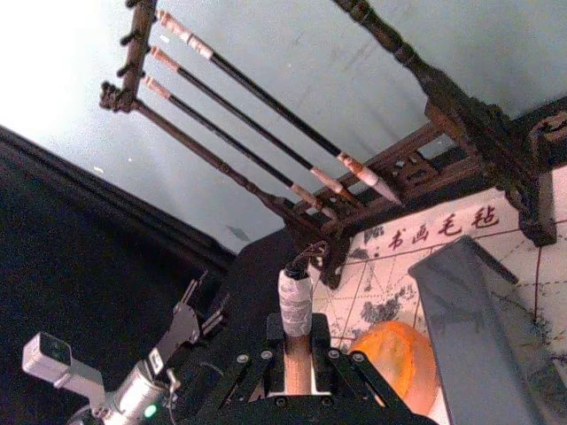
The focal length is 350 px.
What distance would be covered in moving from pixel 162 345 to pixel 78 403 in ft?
1.92

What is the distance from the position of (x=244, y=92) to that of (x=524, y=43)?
1.032ft

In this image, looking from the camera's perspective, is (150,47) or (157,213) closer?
(150,47)

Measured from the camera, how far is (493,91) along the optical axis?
0.34 meters

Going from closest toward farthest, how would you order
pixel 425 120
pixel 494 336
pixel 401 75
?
pixel 494 336, pixel 401 75, pixel 425 120

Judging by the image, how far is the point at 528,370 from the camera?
166 millimetres

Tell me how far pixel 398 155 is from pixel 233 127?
1.038 feet

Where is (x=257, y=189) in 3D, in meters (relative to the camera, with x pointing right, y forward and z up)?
(-0.030, 0.431, 0.029)

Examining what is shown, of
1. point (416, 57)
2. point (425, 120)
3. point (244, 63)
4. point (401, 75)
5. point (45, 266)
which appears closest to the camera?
point (416, 57)

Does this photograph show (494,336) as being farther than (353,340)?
No

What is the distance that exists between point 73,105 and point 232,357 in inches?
22.86

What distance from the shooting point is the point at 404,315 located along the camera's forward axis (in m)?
0.32

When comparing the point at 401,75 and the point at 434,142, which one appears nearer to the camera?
the point at 401,75

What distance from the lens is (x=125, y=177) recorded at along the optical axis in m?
0.90

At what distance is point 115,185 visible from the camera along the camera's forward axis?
38.65 inches

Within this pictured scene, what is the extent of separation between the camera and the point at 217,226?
93.9 centimetres

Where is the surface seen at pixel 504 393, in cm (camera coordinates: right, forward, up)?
(10.1, 15.6, -8.2)

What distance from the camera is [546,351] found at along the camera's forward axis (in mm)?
207

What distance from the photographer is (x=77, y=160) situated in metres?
0.93

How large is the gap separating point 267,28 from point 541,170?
29.6cm

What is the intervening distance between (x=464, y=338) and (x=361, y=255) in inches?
10.00

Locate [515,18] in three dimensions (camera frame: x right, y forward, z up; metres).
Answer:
(0.191, 0.282, 0.159)

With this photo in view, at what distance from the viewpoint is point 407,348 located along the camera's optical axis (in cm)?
27.6
